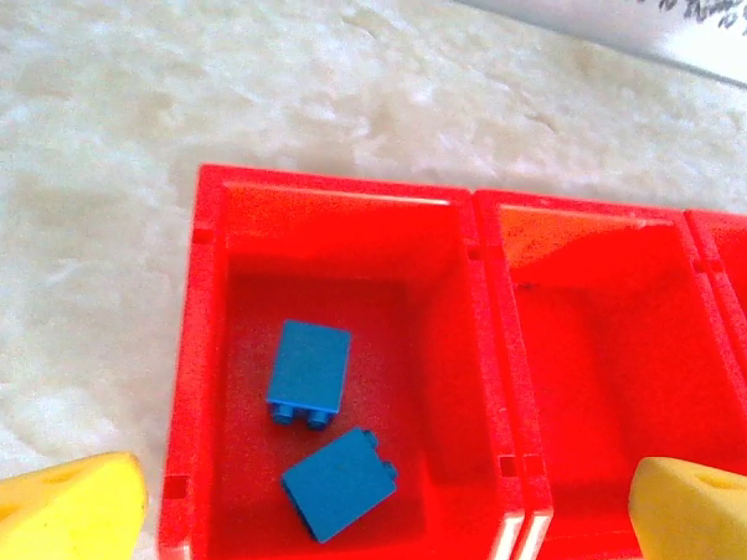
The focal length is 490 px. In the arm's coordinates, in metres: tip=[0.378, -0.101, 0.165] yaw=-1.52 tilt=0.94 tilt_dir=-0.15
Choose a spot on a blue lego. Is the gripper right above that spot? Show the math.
Blue lego: pixel (344, 478)
Going straight down, the gripper lands at: (306, 512)
Gap right in the picture ≈ 0.015 m
Gap up in the picture ≈ 0.014 m
Picture right, in the arm's axes = (cos(yaw), sin(yaw)) = (cos(-1.52), sin(-1.52)) = (0.051, -0.999)
Picture up, in the arm's axes = (-sin(yaw), cos(yaw)) = (0.999, 0.051)
Move = gap right × picture right + gap up × picture up = 0.015 × (0.051, -0.999) + 0.014 × (0.999, 0.051) = (0.015, -0.014) m
Target = tip + move = (0.378, -0.101) + (0.015, -0.014) = (0.393, -0.115) m
Length of the move = √(0.015² + (-0.014)²) = 0.021 m
Lined up (within 0.02 m)? 0.021 ≥ 0.02, so no
